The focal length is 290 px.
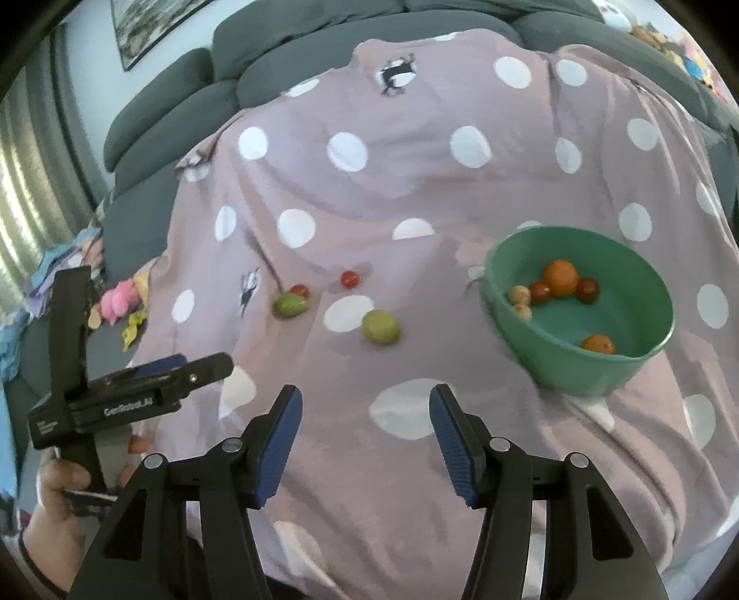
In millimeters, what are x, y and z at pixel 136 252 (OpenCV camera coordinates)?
(-666, -183, 603)

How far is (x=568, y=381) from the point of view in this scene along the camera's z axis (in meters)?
0.179

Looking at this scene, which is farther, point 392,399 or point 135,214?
point 135,214

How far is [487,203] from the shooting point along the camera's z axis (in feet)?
1.375

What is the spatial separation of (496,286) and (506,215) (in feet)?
0.915

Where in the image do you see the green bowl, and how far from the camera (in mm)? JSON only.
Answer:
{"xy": [545, 360], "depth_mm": 182}

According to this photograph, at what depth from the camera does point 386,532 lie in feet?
0.547

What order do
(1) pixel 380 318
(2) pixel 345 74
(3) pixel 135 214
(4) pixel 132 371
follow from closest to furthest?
(4) pixel 132 371 → (1) pixel 380 318 → (2) pixel 345 74 → (3) pixel 135 214

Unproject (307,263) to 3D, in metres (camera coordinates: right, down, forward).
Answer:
(-0.097, -0.085, 0.444)

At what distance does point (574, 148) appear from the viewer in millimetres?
346

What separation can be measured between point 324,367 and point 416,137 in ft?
1.203

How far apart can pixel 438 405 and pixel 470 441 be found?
28mm

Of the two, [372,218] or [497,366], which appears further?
[372,218]

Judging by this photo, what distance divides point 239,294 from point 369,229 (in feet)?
0.800

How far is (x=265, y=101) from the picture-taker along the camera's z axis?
1.645 ft

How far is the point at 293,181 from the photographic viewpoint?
445 mm

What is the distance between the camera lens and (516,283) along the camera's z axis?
306 mm

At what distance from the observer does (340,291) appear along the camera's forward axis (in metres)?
0.416
